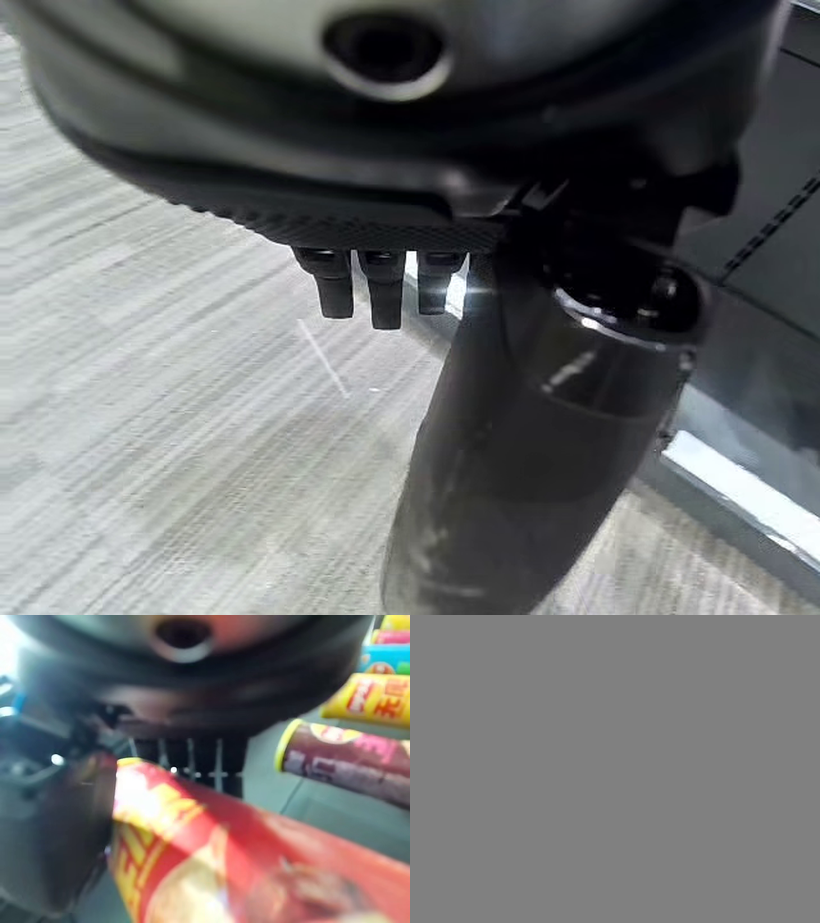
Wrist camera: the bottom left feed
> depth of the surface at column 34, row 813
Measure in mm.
52
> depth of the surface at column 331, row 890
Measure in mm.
48
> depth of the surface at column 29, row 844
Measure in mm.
55
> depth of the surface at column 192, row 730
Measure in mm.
66
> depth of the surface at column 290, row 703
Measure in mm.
56
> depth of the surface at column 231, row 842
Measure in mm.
62
